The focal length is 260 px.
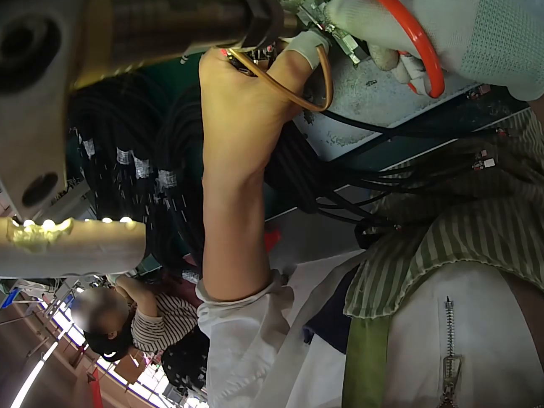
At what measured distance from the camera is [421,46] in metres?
0.079

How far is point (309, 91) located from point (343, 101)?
0.030 m

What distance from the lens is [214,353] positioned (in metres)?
0.252

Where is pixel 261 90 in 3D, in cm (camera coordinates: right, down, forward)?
(-0.7, -6.0, 13.0)

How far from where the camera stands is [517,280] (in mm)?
93

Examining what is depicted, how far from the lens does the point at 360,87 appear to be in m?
0.171

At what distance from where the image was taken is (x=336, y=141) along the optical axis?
0.680ft

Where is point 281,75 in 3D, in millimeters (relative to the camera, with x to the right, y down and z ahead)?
(3, -68, 126)

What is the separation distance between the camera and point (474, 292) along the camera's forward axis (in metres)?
0.117

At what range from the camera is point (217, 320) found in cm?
27.1

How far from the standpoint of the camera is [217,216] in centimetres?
19.3

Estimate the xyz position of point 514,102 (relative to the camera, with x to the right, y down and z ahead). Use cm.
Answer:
(17.7, -7.9, 11.7)

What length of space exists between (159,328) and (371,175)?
3.465 feet

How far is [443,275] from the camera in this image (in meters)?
0.133
